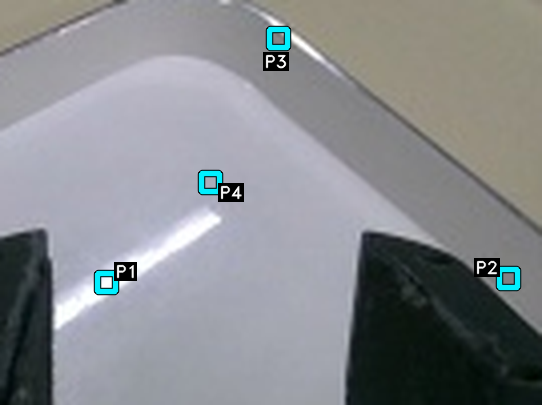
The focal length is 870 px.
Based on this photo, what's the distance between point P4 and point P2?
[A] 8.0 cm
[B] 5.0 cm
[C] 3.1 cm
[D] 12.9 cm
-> [A]
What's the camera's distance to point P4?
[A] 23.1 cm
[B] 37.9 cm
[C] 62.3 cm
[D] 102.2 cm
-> [A]
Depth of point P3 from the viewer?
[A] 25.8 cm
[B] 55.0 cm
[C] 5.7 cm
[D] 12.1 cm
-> [A]
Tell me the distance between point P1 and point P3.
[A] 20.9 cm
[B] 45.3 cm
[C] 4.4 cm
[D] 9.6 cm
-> [D]
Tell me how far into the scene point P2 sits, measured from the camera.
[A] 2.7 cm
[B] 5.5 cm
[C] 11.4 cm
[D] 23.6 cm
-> [D]
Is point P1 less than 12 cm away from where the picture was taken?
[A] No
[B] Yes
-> [A]
